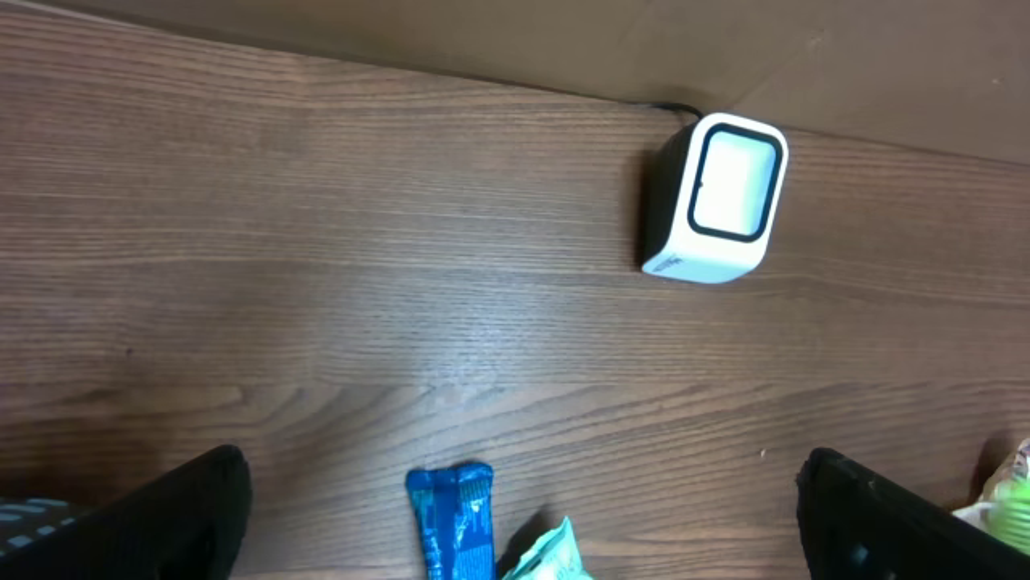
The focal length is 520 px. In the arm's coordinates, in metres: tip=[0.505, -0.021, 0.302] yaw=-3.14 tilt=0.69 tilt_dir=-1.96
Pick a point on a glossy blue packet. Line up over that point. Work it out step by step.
Glossy blue packet: at (448, 492)
Going straight down, the gripper lands at: (392, 405)
Offset right in the picture ≈ 0.039 m
Offset up in the picture ≈ -0.059 m
Picture right, in the arm's axes = (cos(yaw), sin(yaw)) = (cos(-3.14), sin(-3.14)) = (-1.000, -0.002)
Picture up, in the arm's axes = (-sin(yaw), cos(yaw)) = (0.002, -1.000)
Move = offset right * picture right + offset up * picture up = 0.039 * (-1.000, -0.002) + (-0.059) * (0.002, -1.000) = (-0.039, 0.059) m
New position = tip + move = (0.505, -0.021) + (-0.039, 0.059) = (0.466, 0.038) m
Distance to move = sqrt((-0.039)^2 + 0.059^2) = 0.071 m
Lined up before moving (within 0.02 m)? 0.071 >= 0.02, so no
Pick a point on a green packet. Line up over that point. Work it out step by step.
Green packet: at (552, 550)
Going straight down, the gripper lands at: (392, 405)
Offset right in the picture ≈ 0.117 m
Offset up in the picture ≈ -0.102 m
Picture right, in the arm's axes = (cos(yaw), sin(yaw)) = (cos(-3.14), sin(-3.14)) = (-1.000, -0.002)
Picture up, in the arm's axes = (-sin(yaw), cos(yaw)) = (0.002, -1.000)
Move = offset right * picture right + offset up * picture up = 0.117 * (-1.000, -0.002) + (-0.102) * (0.002, -1.000) = (-0.117, 0.102) m
New position = tip + move = (0.505, -0.021) + (-0.117, 0.102) = (0.388, 0.081) m
Distance to move = sqrt((-0.117)^2 + 0.102^2) = 0.155 m
Lined up before moving (within 0.02 m)? 0.155 >= 0.02, so no
